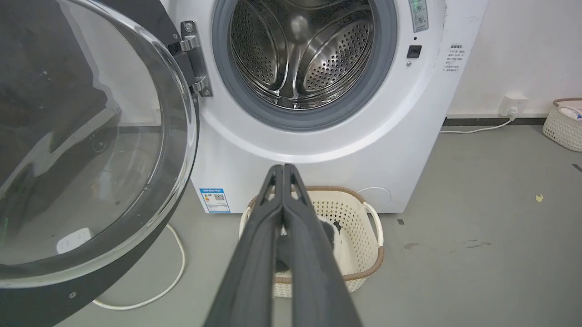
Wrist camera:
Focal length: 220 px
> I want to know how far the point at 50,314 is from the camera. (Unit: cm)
around 25.6 cm
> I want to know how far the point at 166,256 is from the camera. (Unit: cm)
around 61.8 cm
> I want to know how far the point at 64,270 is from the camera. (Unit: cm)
around 20.0 cm
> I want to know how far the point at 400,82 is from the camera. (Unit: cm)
around 43.4 cm
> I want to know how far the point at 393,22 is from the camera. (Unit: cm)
around 37.2 cm
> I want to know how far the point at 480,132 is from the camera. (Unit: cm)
around 100.7 cm
